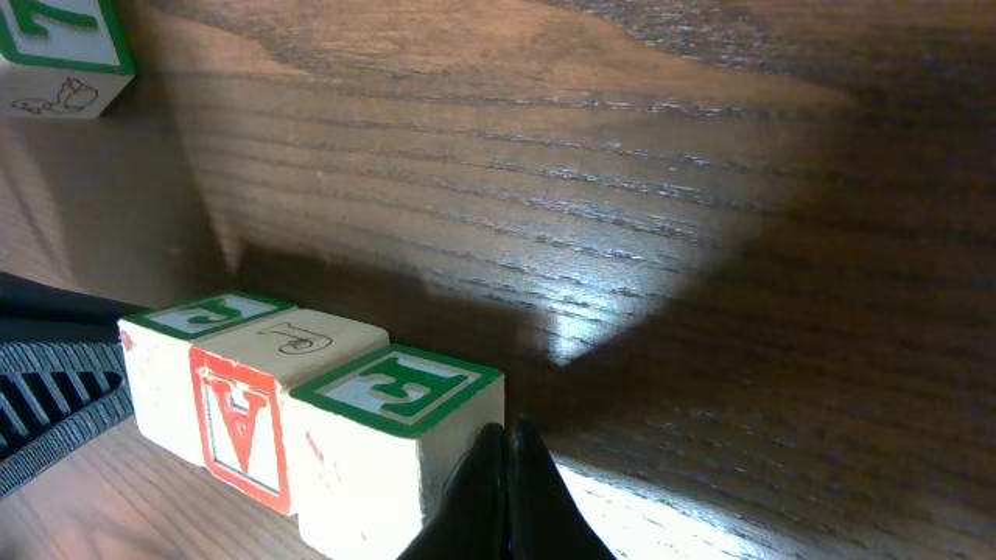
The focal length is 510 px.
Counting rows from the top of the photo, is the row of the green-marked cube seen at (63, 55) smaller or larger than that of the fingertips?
Smaller.
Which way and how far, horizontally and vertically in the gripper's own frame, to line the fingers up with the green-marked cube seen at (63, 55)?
Left 11 cm, then up 7 cm.
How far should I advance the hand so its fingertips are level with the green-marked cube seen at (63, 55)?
7 cm.
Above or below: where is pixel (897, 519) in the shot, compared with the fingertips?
Below.
